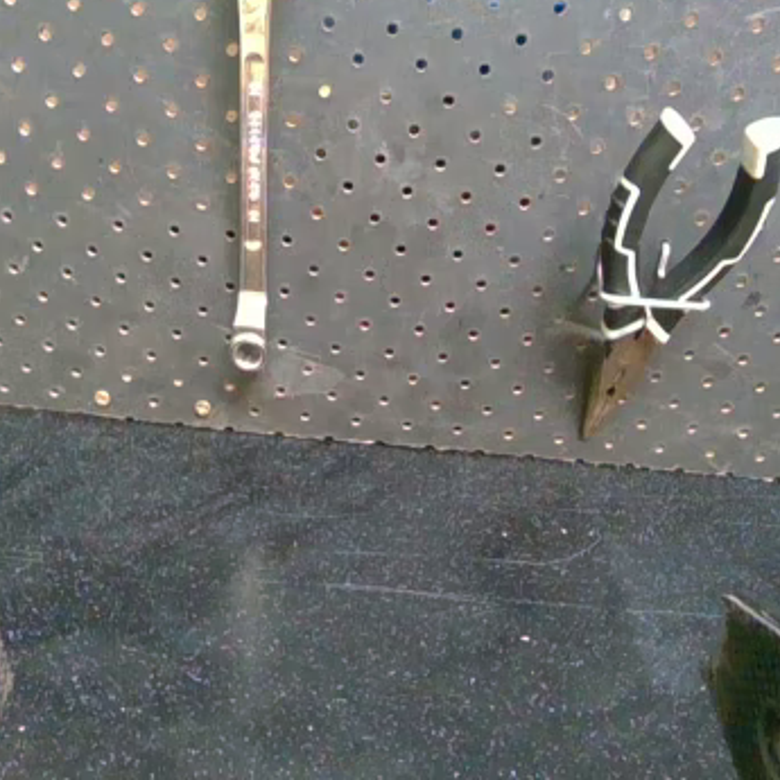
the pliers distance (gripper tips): 0.254 m.
